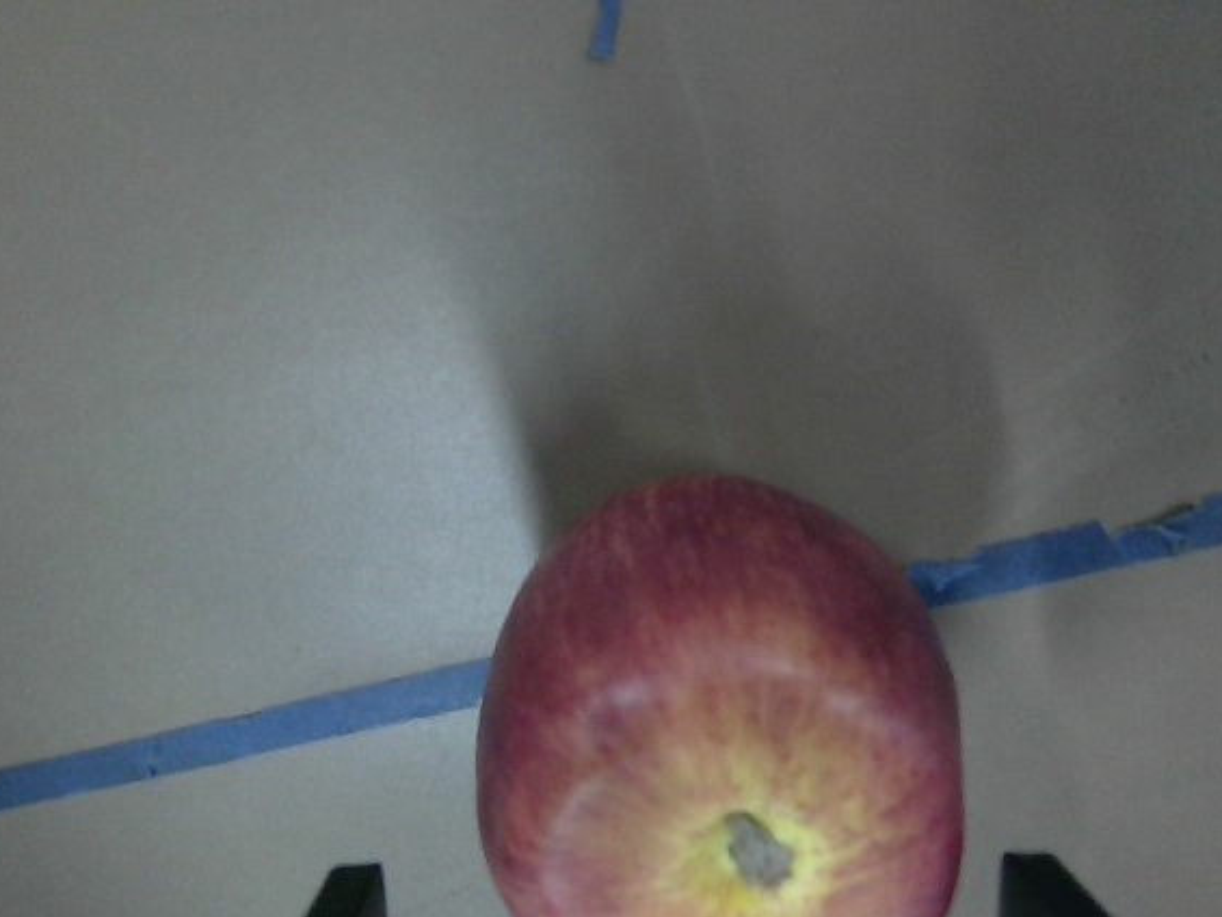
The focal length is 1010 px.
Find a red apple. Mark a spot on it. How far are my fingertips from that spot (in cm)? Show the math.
Where the fingertips would meet: pixel (686, 881), depth ≈ 16.0 cm
Red apple: pixel (721, 801), depth ≈ 12.6 cm
Forward = object depth − fingertip depth = 12.6 − 16.0 = -3.4 cm
Right of the fingertips ≈ 0.2 cm
Down from the fingertips ≈ -2.2 cm
Total distance = √(forward² + right² + down²) = √((-3.4)² + 0.2² + (-2.2)²) = 4.1 cm
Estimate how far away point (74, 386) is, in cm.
18.1
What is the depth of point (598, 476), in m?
0.177
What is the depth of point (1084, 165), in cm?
15.1
